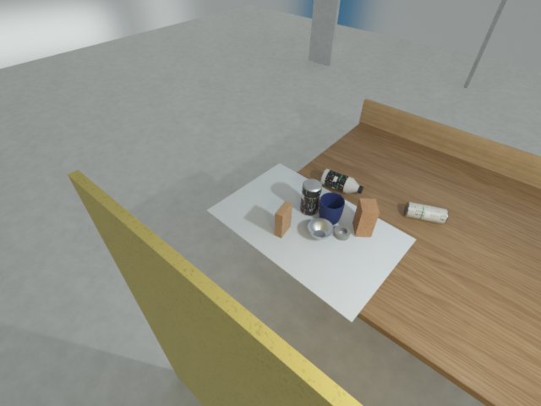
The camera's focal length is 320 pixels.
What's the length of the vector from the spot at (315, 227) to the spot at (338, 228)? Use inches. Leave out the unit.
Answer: 3
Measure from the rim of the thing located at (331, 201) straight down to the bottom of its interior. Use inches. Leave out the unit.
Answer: 3
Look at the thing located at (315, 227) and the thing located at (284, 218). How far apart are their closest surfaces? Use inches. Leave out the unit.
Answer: 2
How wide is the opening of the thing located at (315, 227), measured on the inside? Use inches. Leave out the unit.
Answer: 3
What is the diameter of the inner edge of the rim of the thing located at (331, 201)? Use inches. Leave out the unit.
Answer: 3
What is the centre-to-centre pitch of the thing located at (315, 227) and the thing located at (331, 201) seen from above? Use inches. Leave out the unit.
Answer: 4
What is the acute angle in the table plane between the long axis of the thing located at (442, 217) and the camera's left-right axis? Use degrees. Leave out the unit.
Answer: 17
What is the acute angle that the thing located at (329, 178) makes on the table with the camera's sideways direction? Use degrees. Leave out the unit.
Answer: 32
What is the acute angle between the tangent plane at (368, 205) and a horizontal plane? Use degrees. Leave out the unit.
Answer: 0
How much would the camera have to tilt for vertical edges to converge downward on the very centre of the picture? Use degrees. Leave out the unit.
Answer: 46
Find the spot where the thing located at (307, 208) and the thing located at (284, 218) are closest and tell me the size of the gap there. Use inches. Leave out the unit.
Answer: 3
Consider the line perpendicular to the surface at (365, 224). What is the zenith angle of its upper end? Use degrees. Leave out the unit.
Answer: 90
